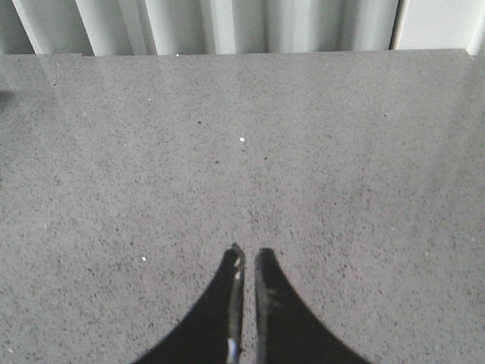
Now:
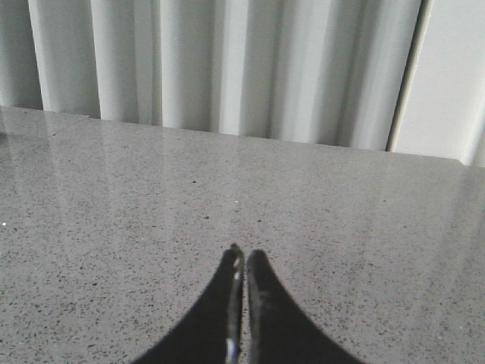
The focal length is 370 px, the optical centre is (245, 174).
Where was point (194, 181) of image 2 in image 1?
[199, 121]
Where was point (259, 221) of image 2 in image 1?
[265, 158]
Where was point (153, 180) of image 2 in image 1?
[160, 126]
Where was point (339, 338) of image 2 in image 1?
[340, 265]
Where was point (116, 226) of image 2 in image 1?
[137, 183]
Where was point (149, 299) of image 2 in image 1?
[179, 251]
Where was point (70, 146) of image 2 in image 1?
[73, 97]
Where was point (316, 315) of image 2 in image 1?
[320, 247]
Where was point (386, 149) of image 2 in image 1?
[389, 47]
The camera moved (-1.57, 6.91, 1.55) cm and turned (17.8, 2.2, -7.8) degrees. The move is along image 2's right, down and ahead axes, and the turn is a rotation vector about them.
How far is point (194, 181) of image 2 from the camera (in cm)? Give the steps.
In image 1: (199, 121)
Lens distortion: small
Corrected for the turn = (199, 121) rotated by (-17.8, -2.2, 7.8) degrees = (184, 230)
Parallax in y = 230 - 181 = 49 px
Pixels from centre = 230 - 174 = 56 px
Depth = (focal length * move down - pixels from centre * move ahead) / parallax = (370 * 6.91 - 56 * 1.55) / 49 = (2556.7 - 86.8) / 49 = 2469.9 / 49 = 50.4 cm
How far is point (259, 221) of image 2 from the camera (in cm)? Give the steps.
In image 1: (265, 158)
Lens distortion: small
Corrected for the turn = (265, 158) rotated by (-17.8, -2.2, 7.8) degrees = (245, 277)
Parallax in y = 277 - 221 = 56 px
Pixels from centre = 277 - 174 = 103 px
Depth = (focal length * move down - pixels from centre * move ahead) / parallax = (370 * 6.91 - 103 * 1.55) / 56 = (2556.7 - 159.65) / 56 = 2397.05 / 56 = 42.8 cm
